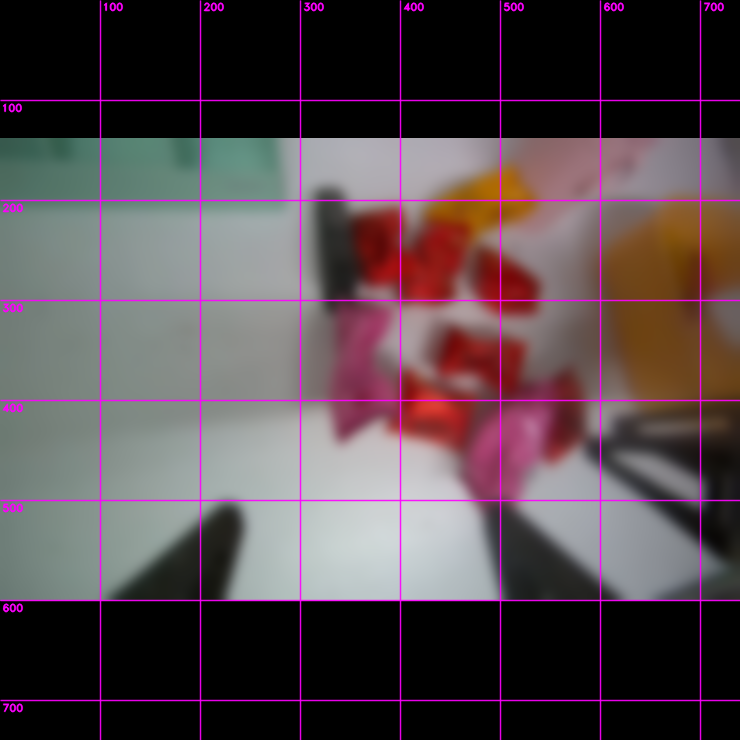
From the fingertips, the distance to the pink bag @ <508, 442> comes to 16.8 cm.
